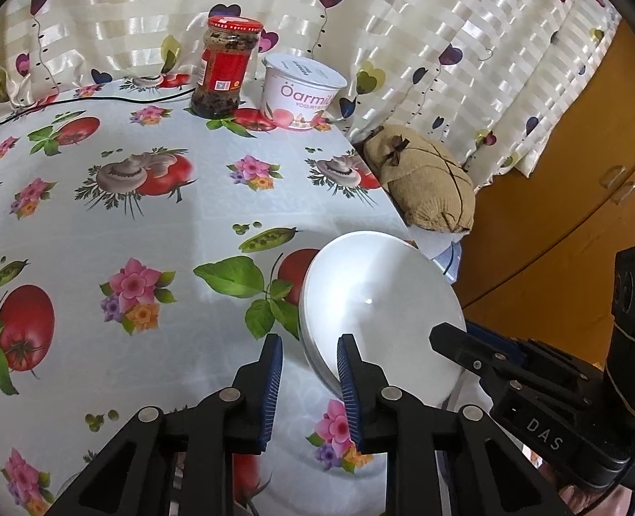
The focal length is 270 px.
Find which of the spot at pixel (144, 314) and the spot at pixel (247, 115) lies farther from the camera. The spot at pixel (247, 115)
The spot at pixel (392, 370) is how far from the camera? ~15.2 centimetres
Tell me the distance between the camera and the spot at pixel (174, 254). ~18.2 centimetres
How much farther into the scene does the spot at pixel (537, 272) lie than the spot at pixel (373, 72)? ~19.6 centimetres
